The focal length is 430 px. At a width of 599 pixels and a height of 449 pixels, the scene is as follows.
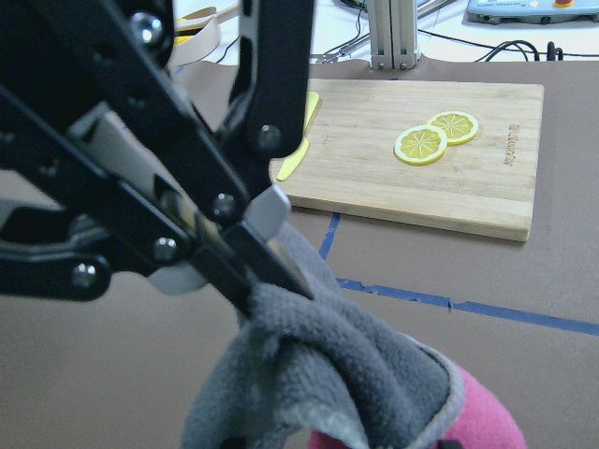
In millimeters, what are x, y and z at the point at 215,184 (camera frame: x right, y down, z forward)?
(-21, -9, 105)

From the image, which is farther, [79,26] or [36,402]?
[36,402]

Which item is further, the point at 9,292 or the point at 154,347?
the point at 154,347

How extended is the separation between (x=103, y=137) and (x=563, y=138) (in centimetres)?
50.2

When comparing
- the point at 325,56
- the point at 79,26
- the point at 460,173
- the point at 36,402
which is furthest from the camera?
the point at 325,56

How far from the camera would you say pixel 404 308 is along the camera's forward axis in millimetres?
373

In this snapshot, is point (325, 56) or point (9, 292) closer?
point (9, 292)

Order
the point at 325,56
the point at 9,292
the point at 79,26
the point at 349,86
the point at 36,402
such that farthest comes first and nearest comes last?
the point at 325,56 → the point at 349,86 → the point at 36,402 → the point at 9,292 → the point at 79,26

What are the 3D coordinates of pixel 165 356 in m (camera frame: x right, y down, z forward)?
(-0.122, 0.121, 0.389)

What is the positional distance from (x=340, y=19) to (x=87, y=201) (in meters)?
0.862

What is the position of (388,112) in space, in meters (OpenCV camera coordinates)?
(0.111, -0.140, 0.547)

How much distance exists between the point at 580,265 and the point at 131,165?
38.5 centimetres

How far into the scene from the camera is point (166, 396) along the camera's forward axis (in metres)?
0.363

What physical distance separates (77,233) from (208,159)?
0.131 ft

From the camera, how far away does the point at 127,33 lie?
0.082 meters

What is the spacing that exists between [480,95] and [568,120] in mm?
101

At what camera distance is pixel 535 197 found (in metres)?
0.425

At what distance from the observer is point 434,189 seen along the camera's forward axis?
442 mm

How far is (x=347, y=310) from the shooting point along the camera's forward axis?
0.136 meters

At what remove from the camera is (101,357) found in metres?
0.403

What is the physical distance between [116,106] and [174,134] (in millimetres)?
13

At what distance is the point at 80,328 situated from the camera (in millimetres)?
432

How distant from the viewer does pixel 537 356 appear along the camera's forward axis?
32.4cm
